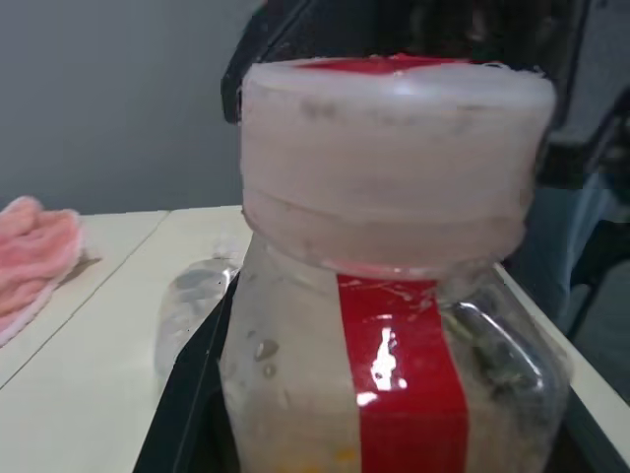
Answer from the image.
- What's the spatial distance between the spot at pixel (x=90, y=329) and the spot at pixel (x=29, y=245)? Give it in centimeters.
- 16.0 cm
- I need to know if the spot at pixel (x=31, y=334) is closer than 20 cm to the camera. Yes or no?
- no
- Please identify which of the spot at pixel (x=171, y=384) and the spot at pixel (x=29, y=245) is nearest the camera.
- the spot at pixel (x=171, y=384)
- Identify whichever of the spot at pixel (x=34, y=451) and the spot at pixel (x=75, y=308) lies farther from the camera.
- the spot at pixel (x=75, y=308)
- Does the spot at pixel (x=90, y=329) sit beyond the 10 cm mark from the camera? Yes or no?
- yes
